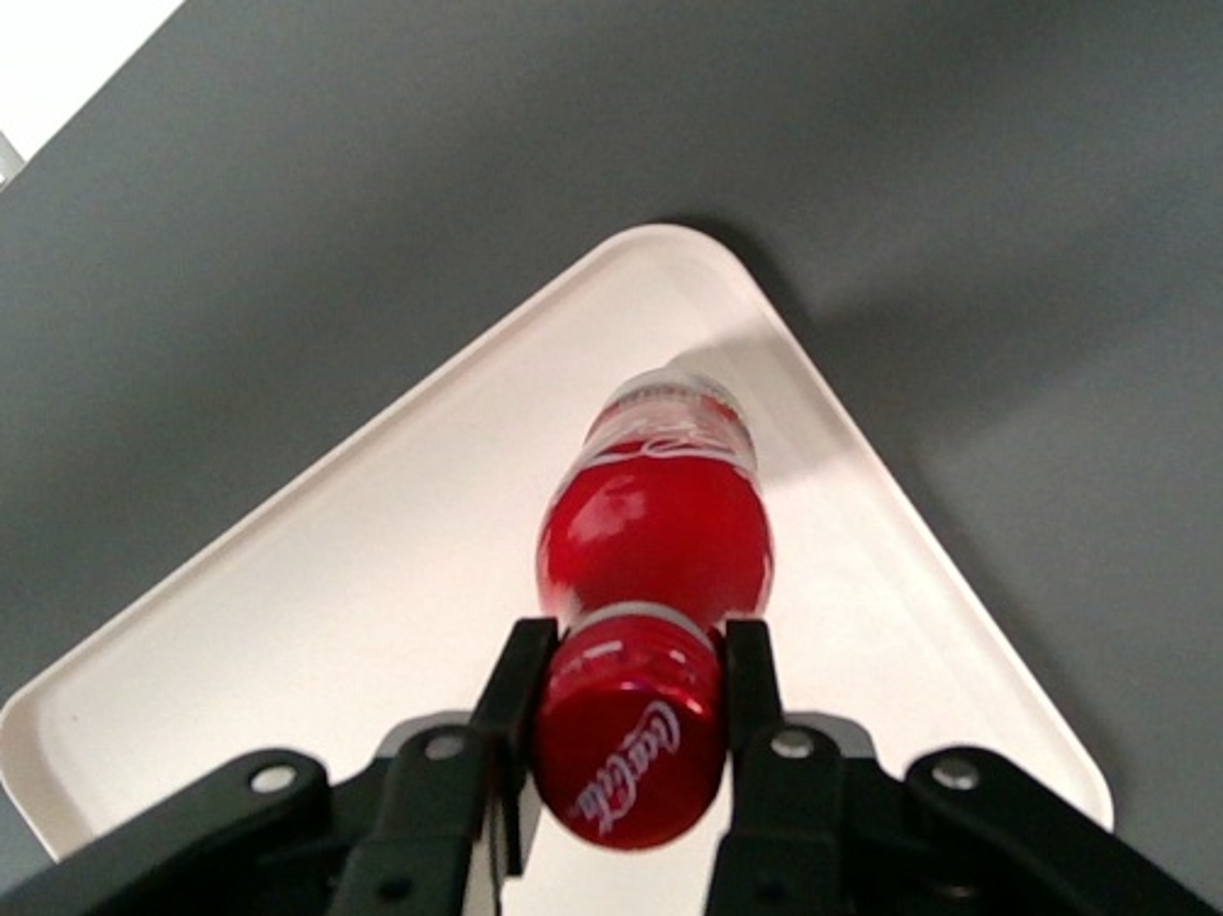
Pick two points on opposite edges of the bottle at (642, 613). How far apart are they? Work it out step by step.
Physical span ≈ 3.6 cm
Edge pixels: (546, 612), (755, 615)
Span in the image = √((755 - 546)² + (615 - 612)²) = 209 px
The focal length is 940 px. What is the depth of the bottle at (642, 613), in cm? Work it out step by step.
Distance = focal length × physical span / span in the image = 940 × 3.6 / 209 = 16.2 cm
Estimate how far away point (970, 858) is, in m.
0.09
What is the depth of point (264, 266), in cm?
33.7
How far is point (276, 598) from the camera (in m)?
0.35
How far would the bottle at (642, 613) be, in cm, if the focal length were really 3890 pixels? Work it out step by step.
Distance = focal length × physical span / span in the image = 3890 × 3.6 / 209 = 67.0 cm
